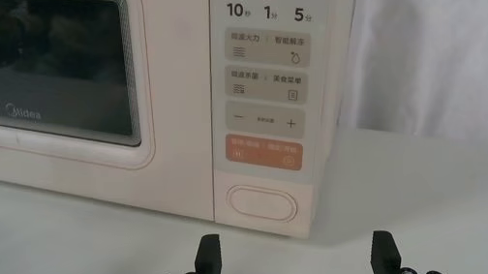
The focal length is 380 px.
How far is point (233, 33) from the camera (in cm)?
25.4
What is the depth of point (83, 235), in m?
0.318
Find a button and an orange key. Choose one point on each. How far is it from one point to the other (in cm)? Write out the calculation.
Button: pixel (261, 203), depth ≈ 30.4 cm
Orange key: pixel (264, 153), depth ≈ 28.5 cm
Gap across the image ≈ 4.2 cm
Depth gap = 30.4 − 28.5 = 1.9 cm
Straight-line distance = √(gap across the image² + depth gap²) = √(4.2² + 1.9²) = 4.6 cm
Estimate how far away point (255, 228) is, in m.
0.317
